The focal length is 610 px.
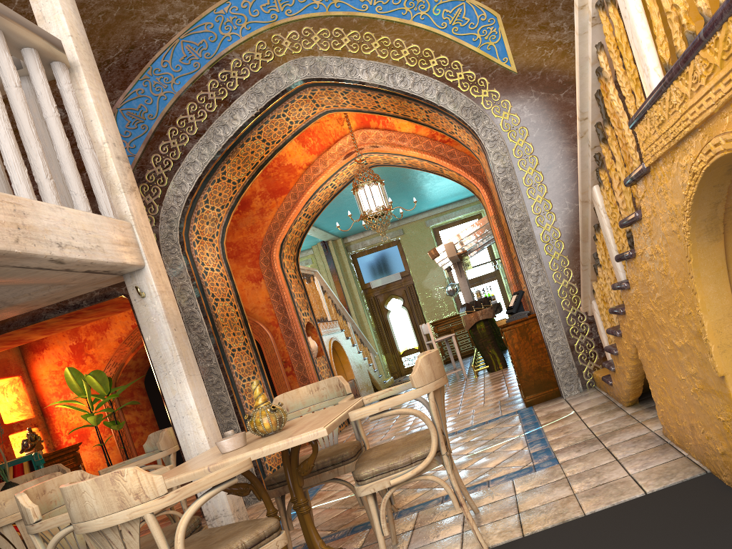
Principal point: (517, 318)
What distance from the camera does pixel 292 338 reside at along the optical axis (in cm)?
1013

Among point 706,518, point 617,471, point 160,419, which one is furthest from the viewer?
point 160,419

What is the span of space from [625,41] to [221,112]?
5.56 metres

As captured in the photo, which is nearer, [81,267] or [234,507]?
[81,267]

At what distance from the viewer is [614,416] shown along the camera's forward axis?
217 inches

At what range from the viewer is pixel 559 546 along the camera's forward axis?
10.7ft

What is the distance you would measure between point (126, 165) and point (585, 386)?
16.6ft

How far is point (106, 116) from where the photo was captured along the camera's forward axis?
4907 mm

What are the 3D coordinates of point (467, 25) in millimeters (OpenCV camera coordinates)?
(-574, -3362, 6993)

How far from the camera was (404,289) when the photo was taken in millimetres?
18174

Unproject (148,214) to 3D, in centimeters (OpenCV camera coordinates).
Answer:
(-414, -118, 689)

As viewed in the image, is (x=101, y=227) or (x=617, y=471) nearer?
(x=617, y=471)

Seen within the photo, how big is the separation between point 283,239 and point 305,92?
11.8 feet

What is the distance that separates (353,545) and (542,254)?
12.9ft

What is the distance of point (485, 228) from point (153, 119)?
6.90 m

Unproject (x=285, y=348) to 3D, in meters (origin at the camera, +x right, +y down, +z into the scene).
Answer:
(-3.78, 0.51, 10.15)

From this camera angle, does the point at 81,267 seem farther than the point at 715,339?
Yes

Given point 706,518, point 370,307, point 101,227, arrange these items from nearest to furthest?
1. point 706,518
2. point 101,227
3. point 370,307

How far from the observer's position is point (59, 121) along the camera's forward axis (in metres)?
4.35

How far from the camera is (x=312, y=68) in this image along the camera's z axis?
22.4 feet

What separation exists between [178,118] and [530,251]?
427 centimetres

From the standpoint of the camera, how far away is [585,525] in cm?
340

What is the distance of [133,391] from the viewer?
1047 cm
